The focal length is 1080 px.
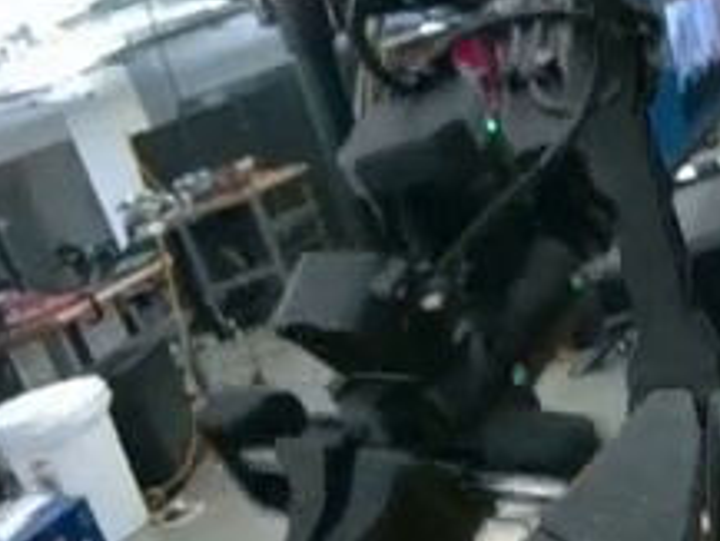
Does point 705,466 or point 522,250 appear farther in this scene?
point 522,250

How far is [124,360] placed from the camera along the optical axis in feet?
16.59

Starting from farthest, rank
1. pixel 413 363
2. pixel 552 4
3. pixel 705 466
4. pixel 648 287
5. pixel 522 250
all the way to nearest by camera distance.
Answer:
pixel 648 287 → pixel 552 4 → pixel 522 250 → pixel 413 363 → pixel 705 466

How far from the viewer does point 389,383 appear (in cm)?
41.2

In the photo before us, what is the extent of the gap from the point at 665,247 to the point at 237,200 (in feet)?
16.85

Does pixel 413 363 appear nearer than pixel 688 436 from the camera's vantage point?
No

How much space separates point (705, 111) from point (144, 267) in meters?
4.73

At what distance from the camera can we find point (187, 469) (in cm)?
496.1

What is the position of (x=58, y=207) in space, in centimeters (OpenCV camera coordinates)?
(-141.8, -31.1, 567.0)

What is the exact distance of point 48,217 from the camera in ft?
18.58

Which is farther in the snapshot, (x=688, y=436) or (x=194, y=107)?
(x=194, y=107)

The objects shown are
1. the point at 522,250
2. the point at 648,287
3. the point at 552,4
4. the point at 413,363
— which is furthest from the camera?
the point at 648,287

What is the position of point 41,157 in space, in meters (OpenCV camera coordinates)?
(-1.495, -0.552, 5.671)

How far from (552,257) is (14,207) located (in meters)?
5.43

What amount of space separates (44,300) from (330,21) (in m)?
4.31

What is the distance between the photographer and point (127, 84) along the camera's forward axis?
569.7 cm

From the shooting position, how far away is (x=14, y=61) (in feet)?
18.48

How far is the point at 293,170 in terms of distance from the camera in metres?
5.74

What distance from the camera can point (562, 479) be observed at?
14.02 inches

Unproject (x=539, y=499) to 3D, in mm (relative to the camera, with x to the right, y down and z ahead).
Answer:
(61, 78, 364)

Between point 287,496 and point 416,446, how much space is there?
3.64 inches

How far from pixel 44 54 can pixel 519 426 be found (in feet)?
18.35

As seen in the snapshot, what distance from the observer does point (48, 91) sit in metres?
5.67
